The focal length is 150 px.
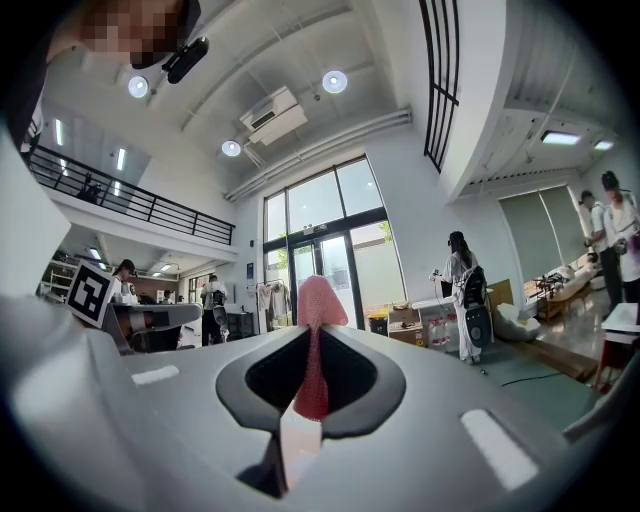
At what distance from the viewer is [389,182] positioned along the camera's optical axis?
283.0cm

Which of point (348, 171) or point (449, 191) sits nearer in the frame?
point (449, 191)

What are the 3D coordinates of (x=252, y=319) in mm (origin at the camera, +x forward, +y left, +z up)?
(3700, 1732, -1805)

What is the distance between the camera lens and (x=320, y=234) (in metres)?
3.592

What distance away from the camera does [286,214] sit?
423.1 centimetres

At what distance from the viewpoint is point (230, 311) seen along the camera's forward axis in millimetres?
3765

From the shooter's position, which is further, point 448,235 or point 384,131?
point 384,131

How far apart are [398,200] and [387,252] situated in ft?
3.464

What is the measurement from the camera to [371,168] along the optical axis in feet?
10.227

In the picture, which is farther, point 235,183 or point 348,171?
point 235,183

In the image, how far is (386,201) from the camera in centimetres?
280.9

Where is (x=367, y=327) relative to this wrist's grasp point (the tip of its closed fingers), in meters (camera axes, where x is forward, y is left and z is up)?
(2.613, -0.997, -1.424)

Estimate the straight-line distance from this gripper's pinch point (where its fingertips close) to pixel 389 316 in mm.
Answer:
2516

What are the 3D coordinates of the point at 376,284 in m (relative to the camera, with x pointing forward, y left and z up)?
(2.836, -1.169, -0.633)

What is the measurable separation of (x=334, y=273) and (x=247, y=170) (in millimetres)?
4799

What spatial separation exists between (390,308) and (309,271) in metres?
1.974

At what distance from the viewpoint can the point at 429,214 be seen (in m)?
2.359

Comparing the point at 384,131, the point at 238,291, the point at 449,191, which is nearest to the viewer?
the point at 449,191

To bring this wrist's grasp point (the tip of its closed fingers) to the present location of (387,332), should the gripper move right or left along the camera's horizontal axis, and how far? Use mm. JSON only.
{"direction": "right", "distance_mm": 1201}

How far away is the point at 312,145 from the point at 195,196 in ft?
12.202

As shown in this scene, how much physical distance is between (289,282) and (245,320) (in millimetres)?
1590

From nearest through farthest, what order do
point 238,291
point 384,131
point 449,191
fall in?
point 449,191
point 384,131
point 238,291

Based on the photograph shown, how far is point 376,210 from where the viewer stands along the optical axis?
10.071 ft

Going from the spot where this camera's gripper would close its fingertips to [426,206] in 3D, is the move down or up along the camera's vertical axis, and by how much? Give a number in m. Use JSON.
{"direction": "up", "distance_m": 0.907}

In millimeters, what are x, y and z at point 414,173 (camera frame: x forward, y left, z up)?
(2580, -1988, 1611)

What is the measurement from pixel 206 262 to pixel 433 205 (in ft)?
23.540

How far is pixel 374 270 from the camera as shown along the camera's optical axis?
114.48 inches
